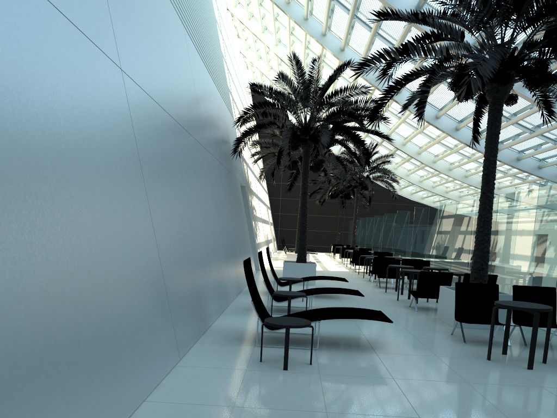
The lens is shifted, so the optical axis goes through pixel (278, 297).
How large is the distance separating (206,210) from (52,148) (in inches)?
223

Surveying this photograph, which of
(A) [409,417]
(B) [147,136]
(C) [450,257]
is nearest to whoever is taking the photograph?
(A) [409,417]

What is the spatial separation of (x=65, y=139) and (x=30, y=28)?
731 mm

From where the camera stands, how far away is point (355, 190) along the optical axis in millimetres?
27263

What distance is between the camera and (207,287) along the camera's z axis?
7.85 metres

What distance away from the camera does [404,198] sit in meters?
38.4

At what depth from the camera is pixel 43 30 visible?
3449 millimetres

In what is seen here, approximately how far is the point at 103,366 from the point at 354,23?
18010 mm

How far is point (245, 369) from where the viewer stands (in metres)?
5.33

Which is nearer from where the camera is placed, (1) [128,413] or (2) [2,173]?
(2) [2,173]

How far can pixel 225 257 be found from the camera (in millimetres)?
10329

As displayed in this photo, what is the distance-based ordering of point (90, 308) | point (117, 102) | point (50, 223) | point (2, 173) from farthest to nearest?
point (117, 102) → point (90, 308) → point (50, 223) → point (2, 173)

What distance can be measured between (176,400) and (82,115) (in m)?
2.55

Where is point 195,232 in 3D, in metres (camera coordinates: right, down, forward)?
(-1.33, -1.04, 7.61)

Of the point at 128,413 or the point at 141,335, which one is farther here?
the point at 141,335

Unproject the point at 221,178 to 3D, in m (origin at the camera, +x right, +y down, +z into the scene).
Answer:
(-1.42, -2.95, 11.81)

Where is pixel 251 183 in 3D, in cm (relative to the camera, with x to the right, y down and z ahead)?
(-124, -522, 2180)

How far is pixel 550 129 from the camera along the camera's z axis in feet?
51.3

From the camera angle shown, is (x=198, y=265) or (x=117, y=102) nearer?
(x=117, y=102)

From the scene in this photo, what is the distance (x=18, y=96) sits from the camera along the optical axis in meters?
2.96

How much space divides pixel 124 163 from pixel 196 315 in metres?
2.59

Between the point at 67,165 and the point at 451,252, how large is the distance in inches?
489

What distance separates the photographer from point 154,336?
478 cm
